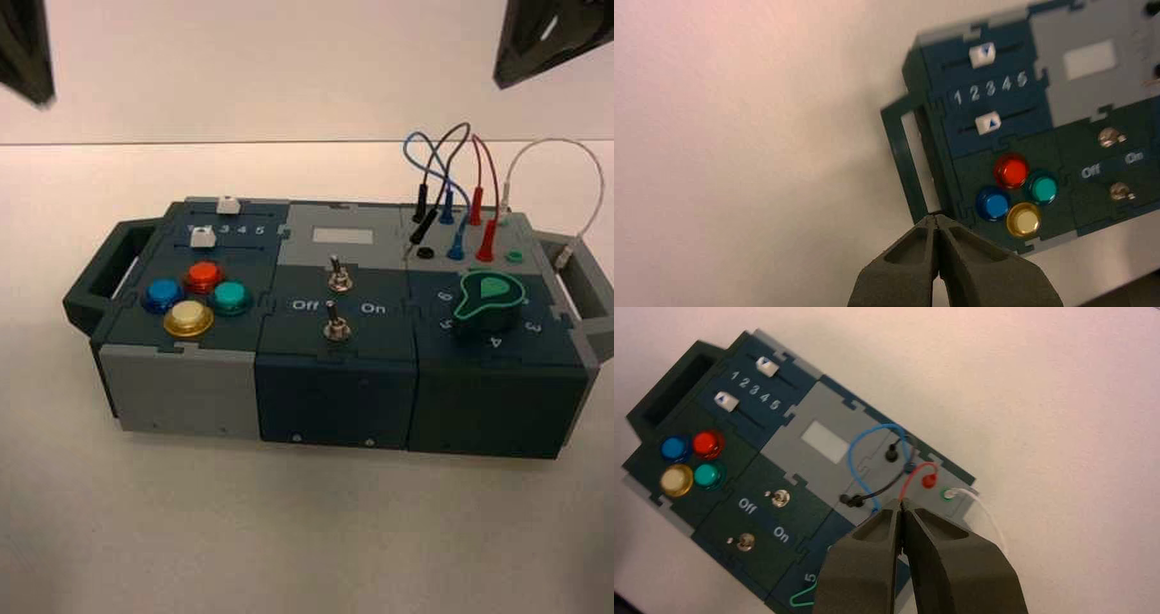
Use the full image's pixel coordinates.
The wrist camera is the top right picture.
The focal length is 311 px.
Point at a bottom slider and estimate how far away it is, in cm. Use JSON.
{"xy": [987, 123], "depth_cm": 25.3}
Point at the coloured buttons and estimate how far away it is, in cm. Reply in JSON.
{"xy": [1009, 172], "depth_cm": 26.7}
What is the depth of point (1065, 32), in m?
0.27
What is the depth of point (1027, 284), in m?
0.08
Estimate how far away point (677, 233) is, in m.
0.33
